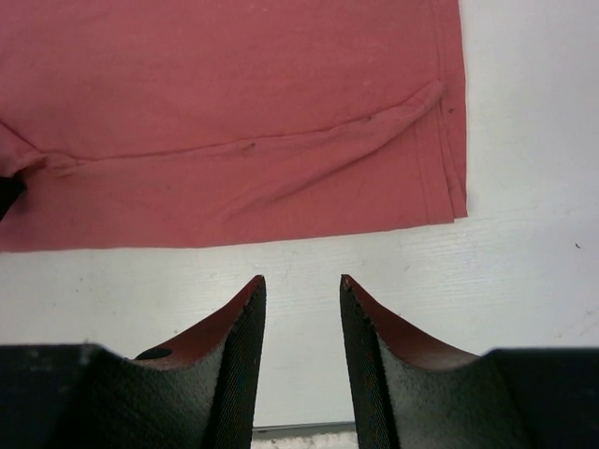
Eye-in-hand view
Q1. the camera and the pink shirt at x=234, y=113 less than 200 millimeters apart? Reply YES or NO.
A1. NO

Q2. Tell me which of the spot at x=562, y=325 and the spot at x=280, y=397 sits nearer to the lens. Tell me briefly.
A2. the spot at x=562, y=325

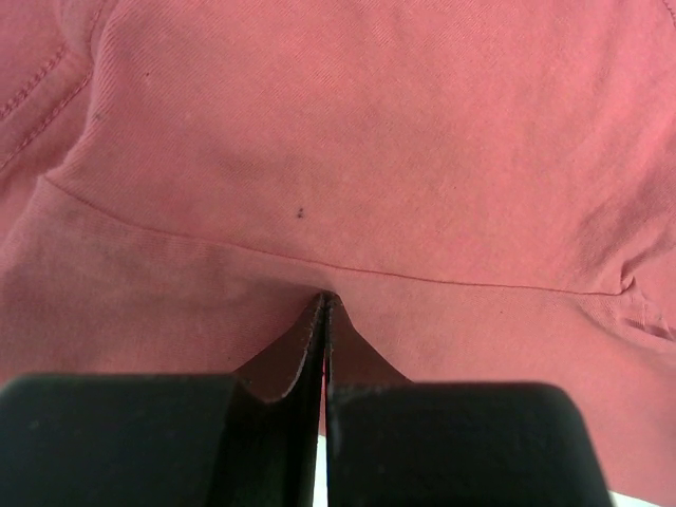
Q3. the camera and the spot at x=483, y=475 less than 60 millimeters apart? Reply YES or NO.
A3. YES

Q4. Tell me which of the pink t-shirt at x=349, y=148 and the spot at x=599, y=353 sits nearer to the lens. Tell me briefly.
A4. the pink t-shirt at x=349, y=148

